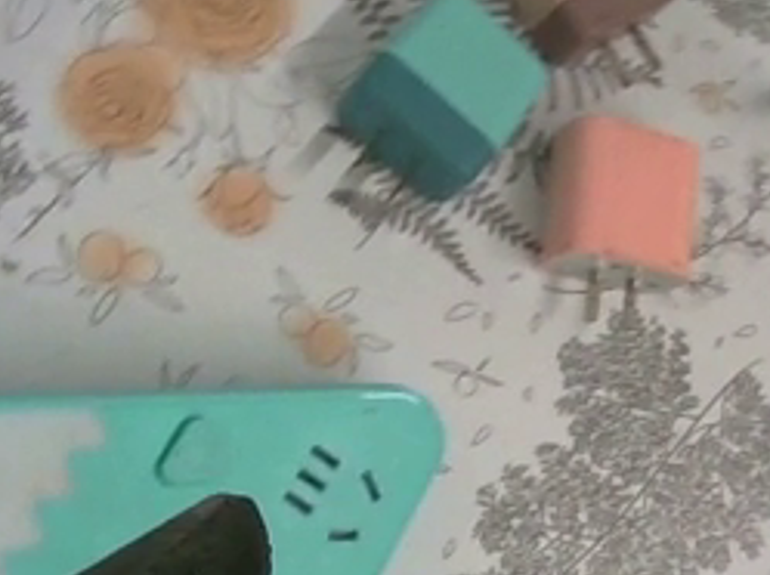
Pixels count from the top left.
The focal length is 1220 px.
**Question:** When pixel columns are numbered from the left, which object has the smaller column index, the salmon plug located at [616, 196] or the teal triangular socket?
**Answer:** the teal triangular socket

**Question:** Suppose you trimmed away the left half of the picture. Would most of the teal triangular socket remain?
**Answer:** no

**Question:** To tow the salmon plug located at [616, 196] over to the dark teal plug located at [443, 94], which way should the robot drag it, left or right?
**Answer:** left

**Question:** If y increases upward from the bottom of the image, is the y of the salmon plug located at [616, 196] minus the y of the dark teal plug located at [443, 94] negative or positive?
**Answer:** negative

